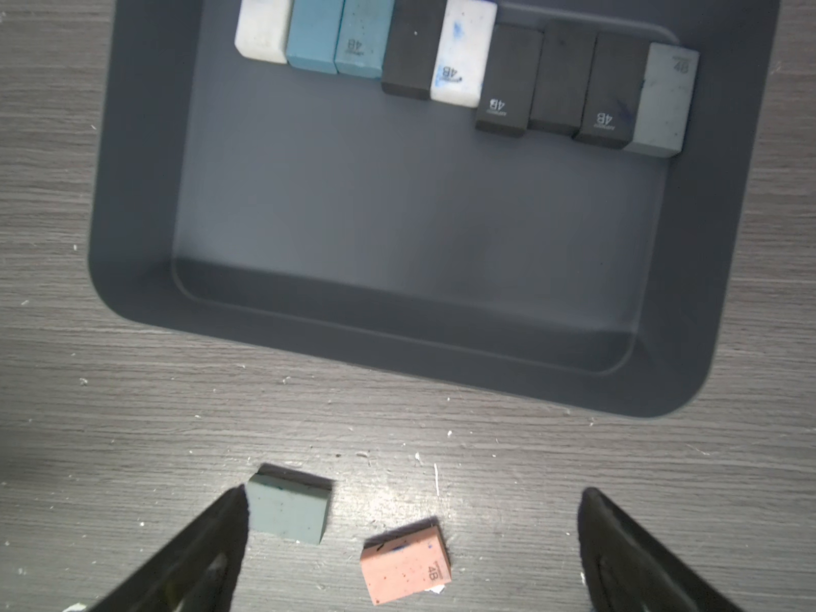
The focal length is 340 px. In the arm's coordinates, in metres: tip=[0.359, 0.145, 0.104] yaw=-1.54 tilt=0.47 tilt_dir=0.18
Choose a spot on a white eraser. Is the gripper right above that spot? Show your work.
White eraser: at (464, 69)
Where the gripper would land: (435, 408)
Error right in the image ≈ 0.014 m
Error up in the image ≈ 0.160 m
Image right, in the arm's axes = (cos(yaw), sin(yaw)) = (cos(-1.54), sin(-1.54)) = (0.031, -1.000)
Image up, in the arm's axes = (-sin(yaw), cos(yaw)) = (1.000, 0.031)
Move = error right * image right + error up * image up = 0.014 * (0.031, -1.000) + 0.160 * (1.000, 0.031) = (0.160, -0.009) m
New position = tip + move = (0.359, 0.145) + (0.160, -0.009) = (0.519, 0.136) m
Length of the move = sqrt(0.160^2 + (-0.009)^2) = 0.160 m
Lined up (within 0.02 m)? 0.160 >= 0.02, so no
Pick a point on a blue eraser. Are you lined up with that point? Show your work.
Blue eraser: at (370, 26)
Where the gripper would land: (435, 408)
Error right in the image ≈ -0.033 m
Error up in the image ≈ 0.179 m
Image right, in the arm's axes = (cos(yaw), sin(yaw)) = (cos(-1.54), sin(-1.54)) = (0.031, -1.000)
Image up, in the arm's axes = (-sin(yaw), cos(yaw)) = (1.000, 0.031)
Move = error right * image right + error up * image up = -0.033 * (0.031, -1.000) + 0.179 * (1.000, 0.031) = (0.178, 0.039) m
New position = tip + move = (0.359, 0.145) + (0.178, 0.039) = (0.537, 0.184) m
Length of the move = sqrt(0.178^2 + 0.039^2) = 0.182 m
Lined up (within 0.02 m)? 0.182 >= 0.02, so no
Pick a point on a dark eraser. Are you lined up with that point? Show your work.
Dark eraser: at (515, 43)
Where the gripper would land: (435, 408)
Error right in the image ≈ 0.038 m
Error up in the image ≈ 0.171 m
Image right, in the arm's axes = (cos(yaw), sin(yaw)) = (cos(-1.54), sin(-1.54)) = (0.031, -1.000)
Image up, in the arm's axes = (-sin(yaw), cos(yaw)) = (1.000, 0.031)
Move = error right * image right + error up * image up = 0.038 * (0.031, -1.000) + 0.171 * (1.000, 0.031) = (0.172, -0.033) m
New position = tip + move = (0.359, 0.145) + (0.172, -0.033) = (0.531, 0.112) m
Length of the move = sqrt(0.172^2 + (-0.033)^2) = 0.175 m
Lined up (within 0.02 m)? 0.175 >= 0.02, so no
